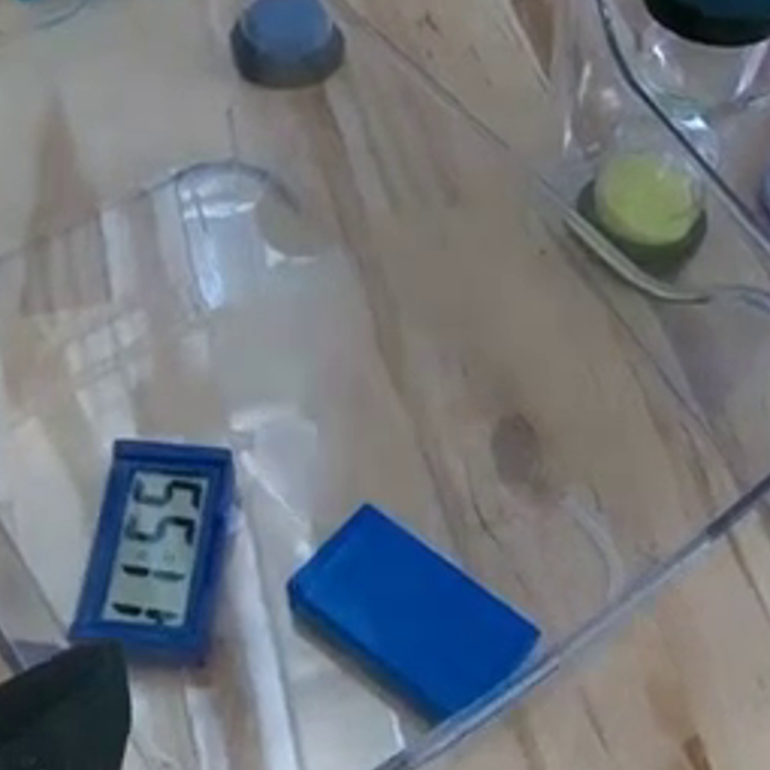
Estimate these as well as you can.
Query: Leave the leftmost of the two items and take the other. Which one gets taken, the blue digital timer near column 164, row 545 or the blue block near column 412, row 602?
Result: the blue block
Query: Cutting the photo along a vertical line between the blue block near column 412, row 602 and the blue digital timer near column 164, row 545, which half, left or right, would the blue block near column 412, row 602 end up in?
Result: right
